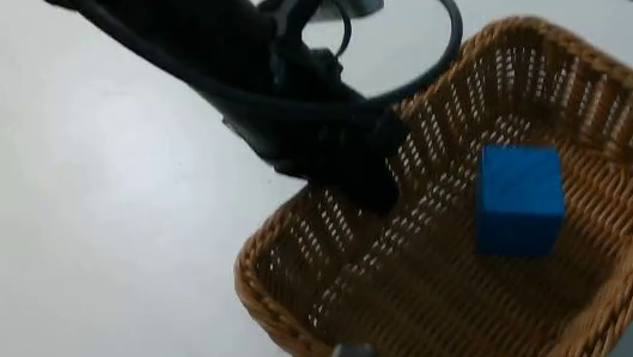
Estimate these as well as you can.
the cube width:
5.7 centimeters
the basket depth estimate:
42.8 centimeters
